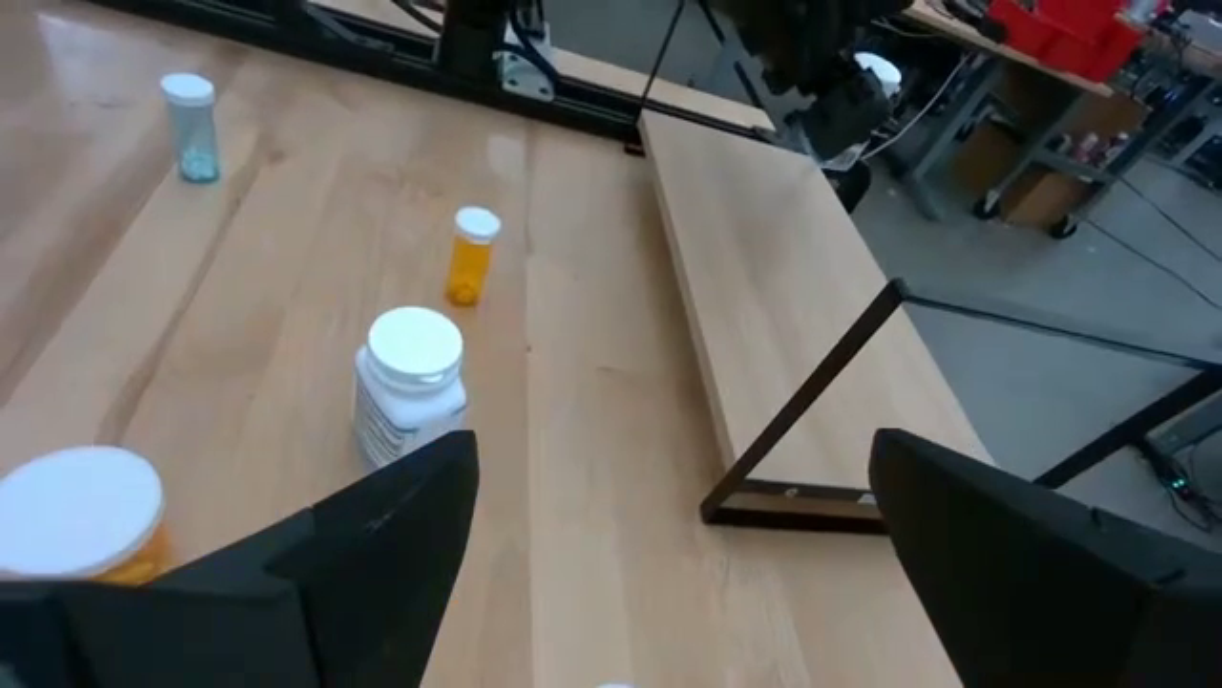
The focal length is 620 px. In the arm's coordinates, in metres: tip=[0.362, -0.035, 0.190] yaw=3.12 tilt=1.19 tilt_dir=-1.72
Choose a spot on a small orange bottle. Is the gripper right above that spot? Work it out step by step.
Small orange bottle: pixel (470, 257)
Spot straight below the gripper: below the picture
Gap right in the picture ≈ -0.052 m
Gap up in the picture ≈ 0.238 m
Picture right, in the arm's axes = (cos(yaw), sin(yaw)) = (cos(3.12), sin(3.12)) = (-1.000, 0.022)
Picture up, in the arm's axes = (-sin(yaw), cos(yaw)) = (-0.022, -1.000)
Move = gap right × picture right + gap up × picture up = -0.052 × (-1.000, 0.022) + 0.238 × (-0.022, -1.000) = (0.047, -0.239) m
New position = tip + move = (0.362, -0.035) + (0.047, -0.239) = (0.409, -0.274) m
Distance to move = √(0.047² + (-0.239)²) = 0.244 m
Lined up (within 0.02 m)? 0.244 ≥ 0.02, so no
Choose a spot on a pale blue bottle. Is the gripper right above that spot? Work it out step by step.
Pale blue bottle: pixel (188, 125)
Spot straight below the gripper: below the picture
Gap right in the picture ≈ -0.233 m
Gap up in the picture ≈ 0.289 m
Picture right, in the arm's axes = (cos(yaw), sin(yaw)) = (cos(3.12), sin(3.12)) = (-1.000, 0.022)
Picture up, in the arm's axes = (-sin(yaw), cos(yaw)) = (-0.022, -1.000)
Move = gap right × picture right + gap up × picture up = -0.233 × (-1.000, 0.022) + 0.289 × (-0.022, -1.000) = (0.227, -0.294) m
New position = tip + move = (0.362, -0.035) + (0.227, -0.294) = (0.589, -0.329) m
Distance to move = √(0.227² + (-0.294)²) = 0.371 m
Lined up (within 0.02 m)? 0.371 ≥ 0.02, so no
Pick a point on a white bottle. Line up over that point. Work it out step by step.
White bottle: pixel (409, 385)
Spot straight below the gripper: below the picture
Gap right in the picture ≈ -0.059 m
Gap up in the picture ≈ 0.106 m
Picture right, in the arm's axes = (cos(yaw), sin(yaw)) = (cos(3.12), sin(3.12)) = (-1.000, 0.022)
Picture up, in the arm's axes = (-sin(yaw), cos(yaw)) = (-0.022, -1.000)
Move = gap right × picture right + gap up × picture up = -0.059 × (-1.000, 0.022) + 0.106 × (-0.022, -1.000) = (0.057, -0.107) m
New position = tip + move = (0.362, -0.035) + (0.057, -0.107) = (0.419, -0.142) m
Distance to move = √(0.057² + (-0.107)²) = 0.121 m
Lined up already (within 0.02 m)? 0.121 ≥ 0.02, so no
